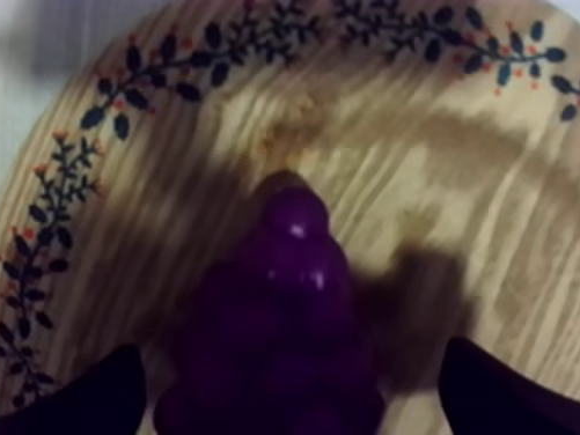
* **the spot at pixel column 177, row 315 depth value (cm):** 14.8
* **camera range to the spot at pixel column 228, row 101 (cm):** 13.3
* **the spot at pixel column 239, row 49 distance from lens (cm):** 12.9
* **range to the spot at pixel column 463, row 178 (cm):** 14.2
